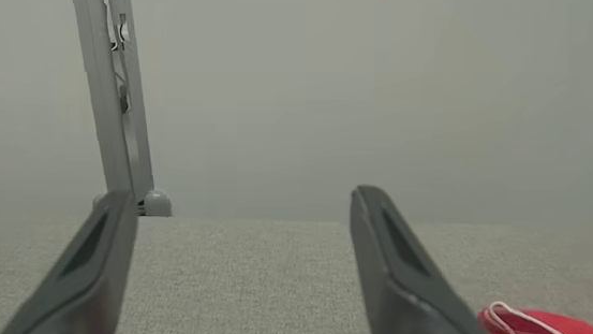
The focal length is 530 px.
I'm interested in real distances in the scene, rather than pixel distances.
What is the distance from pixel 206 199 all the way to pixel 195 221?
0.335 meters

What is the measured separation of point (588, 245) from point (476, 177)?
12.13 inches

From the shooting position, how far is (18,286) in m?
0.348

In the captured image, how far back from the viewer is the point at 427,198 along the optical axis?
2.465 ft

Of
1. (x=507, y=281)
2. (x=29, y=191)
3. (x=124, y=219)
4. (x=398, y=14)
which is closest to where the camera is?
(x=124, y=219)

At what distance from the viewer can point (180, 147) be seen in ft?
2.424

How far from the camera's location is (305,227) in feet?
1.467

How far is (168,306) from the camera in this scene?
33.1 cm

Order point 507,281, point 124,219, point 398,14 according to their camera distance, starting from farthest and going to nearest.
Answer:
point 398,14 > point 507,281 > point 124,219

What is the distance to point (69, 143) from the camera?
726 millimetres

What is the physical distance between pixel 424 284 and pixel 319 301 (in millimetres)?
267

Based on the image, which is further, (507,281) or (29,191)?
(29,191)

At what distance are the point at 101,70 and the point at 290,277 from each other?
45.7 cm

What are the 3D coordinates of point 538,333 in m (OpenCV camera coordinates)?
(0.118, 0.081, 0.284)

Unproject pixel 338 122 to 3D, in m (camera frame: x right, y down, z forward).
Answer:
(0.054, -0.059, 0.710)

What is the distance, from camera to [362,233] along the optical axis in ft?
0.324

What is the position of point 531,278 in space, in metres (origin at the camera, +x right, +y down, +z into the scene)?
(0.155, 0.073, 0.382)

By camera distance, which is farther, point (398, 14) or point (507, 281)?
point (398, 14)

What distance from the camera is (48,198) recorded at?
758 mm

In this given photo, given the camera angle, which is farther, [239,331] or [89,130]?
[89,130]

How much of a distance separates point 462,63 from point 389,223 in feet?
2.025

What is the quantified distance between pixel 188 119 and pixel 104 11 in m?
0.183

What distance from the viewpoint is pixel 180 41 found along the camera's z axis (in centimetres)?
67.2
